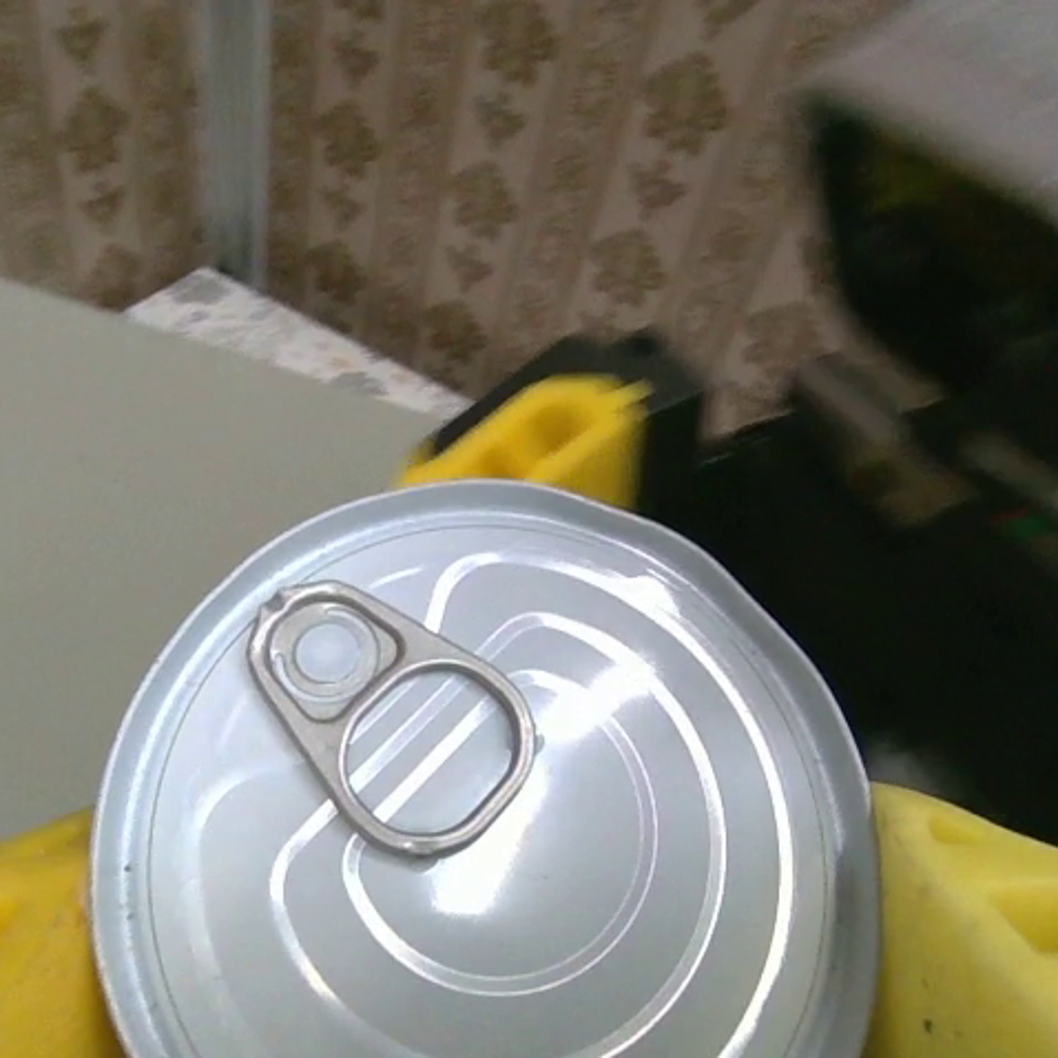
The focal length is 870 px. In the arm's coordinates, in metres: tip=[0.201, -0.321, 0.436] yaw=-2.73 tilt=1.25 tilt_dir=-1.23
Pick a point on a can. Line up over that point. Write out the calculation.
Can: at (481, 780)
Where the gripper would land: (502, 847)
Gap right in the picture ≈ -0.004 m
Gap up in the picture ≈ 0.001 m
Picture right, in the arm's axes = (cos(yaw), sin(yaw)) = (cos(-2.73), sin(-2.73)) = (-0.916, -0.400)
Picture up, in the arm's axes = (-sin(yaw), cos(yaw)) = (0.400, -0.916)
Move = gap right × picture right + gap up × picture up = -0.004 × (-0.916, -0.400) + 0.001 × (0.400, -0.916) = (0.004, 0.001) m
Target = tip + move = (0.201, -0.321) + (0.004, 0.001) = (0.205, -0.320) m
Length of the move = √(0.004² + 0.001²) = 0.004 m
Already lined up (within 0.02 m)? 0.004 < 0.02, so yes
